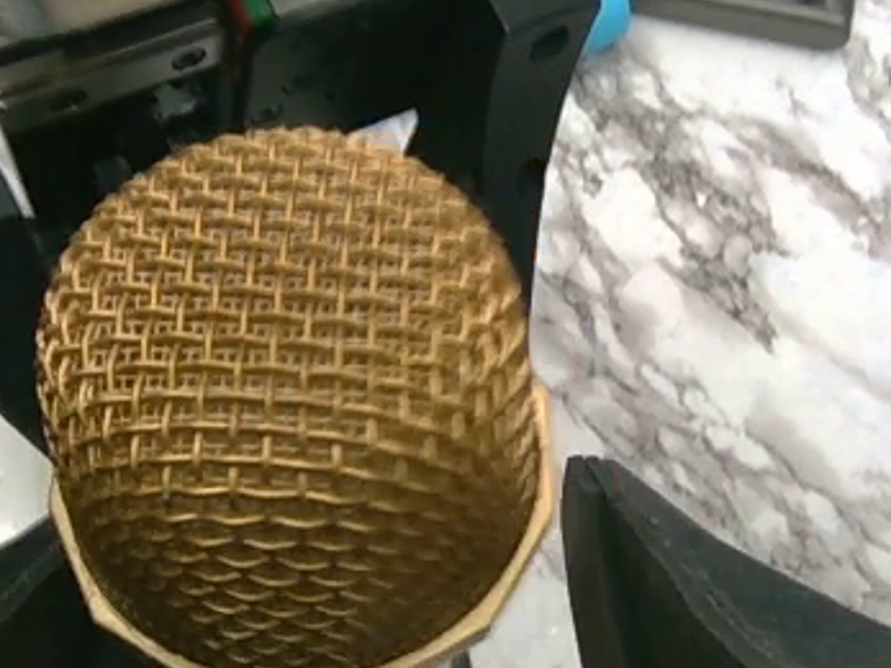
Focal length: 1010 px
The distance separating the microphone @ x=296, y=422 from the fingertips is 0.06 m.
